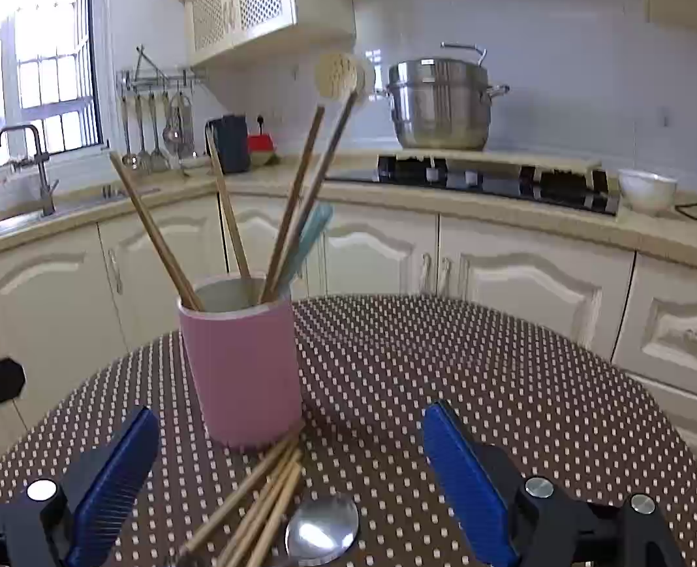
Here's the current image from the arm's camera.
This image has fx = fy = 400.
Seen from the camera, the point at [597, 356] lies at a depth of 36.6 centimeters.
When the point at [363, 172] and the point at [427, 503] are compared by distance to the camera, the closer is the point at [427, 503].
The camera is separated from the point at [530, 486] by 7.2 centimeters.
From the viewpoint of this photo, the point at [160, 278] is 117.8 centimeters away.
